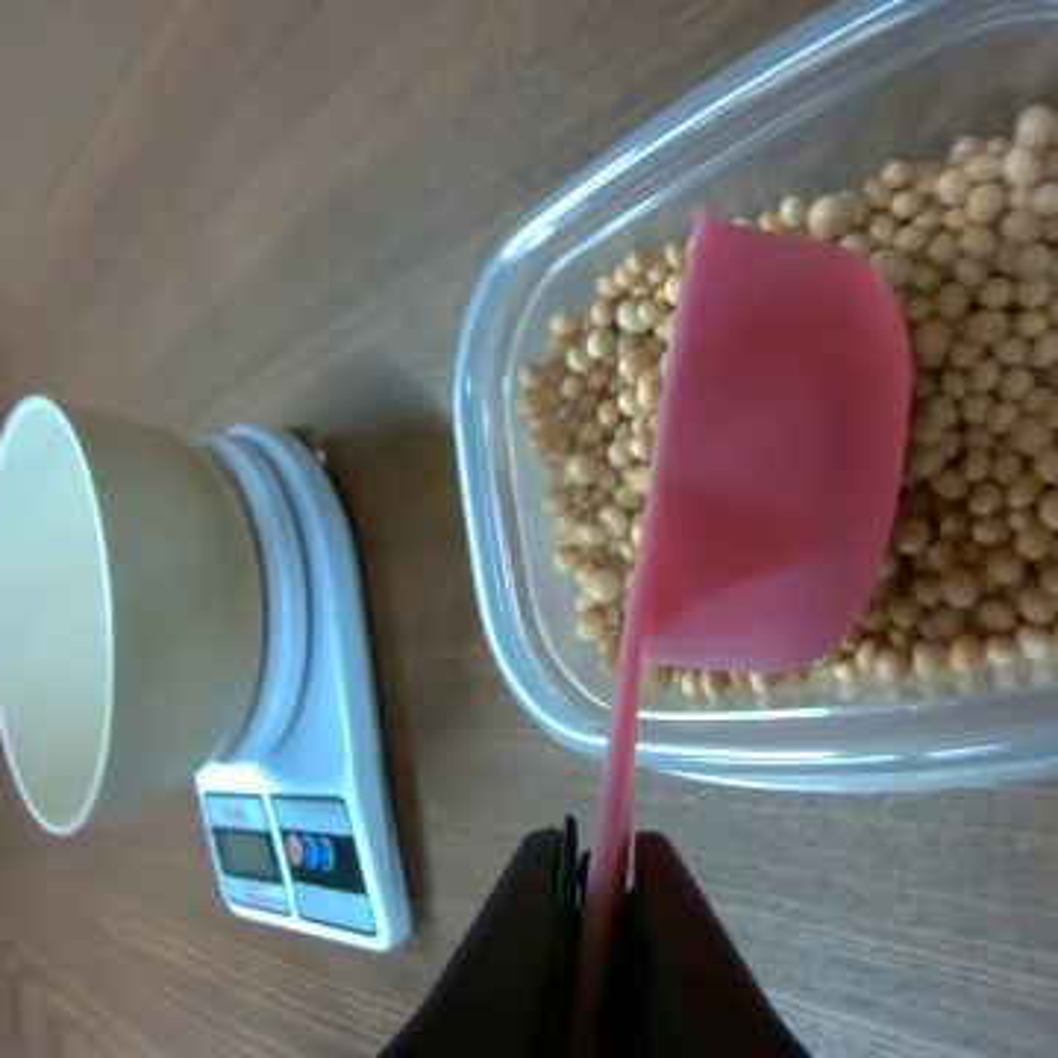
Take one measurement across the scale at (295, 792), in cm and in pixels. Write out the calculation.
True span ≈ 21.4 cm
Opposite edges: (239, 426), (316, 932)
Span in pixels = √((316 − 239)² + (932 − 426)²) = 512 px
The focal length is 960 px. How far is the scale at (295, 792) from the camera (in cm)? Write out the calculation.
Distance = focal length × true span ÷ span in pixels = 960 × 21.4 ÷ 512 = 40.1 cm
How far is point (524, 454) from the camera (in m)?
0.212
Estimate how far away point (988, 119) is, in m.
0.163
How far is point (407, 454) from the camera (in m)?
0.363
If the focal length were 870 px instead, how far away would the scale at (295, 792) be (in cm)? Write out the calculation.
Distance = focal length × true span ÷ span in pixels = 870 × 21.4 ÷ 512 = 36.4 cm
